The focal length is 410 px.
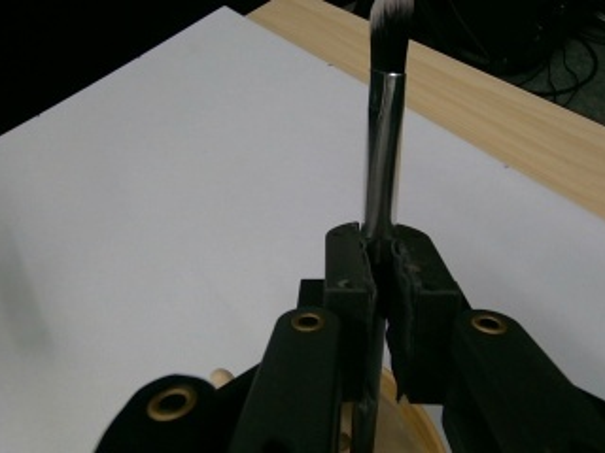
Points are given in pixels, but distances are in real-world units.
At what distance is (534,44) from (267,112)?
1.228 m

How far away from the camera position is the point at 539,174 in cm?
30.4

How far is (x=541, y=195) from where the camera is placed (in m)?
0.268

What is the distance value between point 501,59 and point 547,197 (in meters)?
1.218

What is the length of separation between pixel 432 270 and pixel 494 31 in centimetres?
139.0

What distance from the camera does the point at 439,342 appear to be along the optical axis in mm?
74

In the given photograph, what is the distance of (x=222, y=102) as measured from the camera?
1.322 feet

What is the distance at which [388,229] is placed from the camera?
0.093m

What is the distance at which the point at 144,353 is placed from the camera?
272 millimetres

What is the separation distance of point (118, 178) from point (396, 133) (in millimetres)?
345

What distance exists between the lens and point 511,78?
132.2cm

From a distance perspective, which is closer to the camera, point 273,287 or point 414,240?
point 414,240

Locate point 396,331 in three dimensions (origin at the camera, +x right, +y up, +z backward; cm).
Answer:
(1.9, -2.2, -8.3)

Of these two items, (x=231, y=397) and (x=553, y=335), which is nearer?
(x=231, y=397)

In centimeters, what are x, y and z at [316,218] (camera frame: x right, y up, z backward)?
(1.1, 0.6, -29.9)

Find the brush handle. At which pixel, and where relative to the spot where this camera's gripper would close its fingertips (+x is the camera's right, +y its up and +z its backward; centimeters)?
(384,142), offset (0.0, 2.4, 2.7)

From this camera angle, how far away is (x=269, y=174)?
334 mm

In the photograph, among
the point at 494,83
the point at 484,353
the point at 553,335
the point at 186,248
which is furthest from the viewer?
the point at 494,83
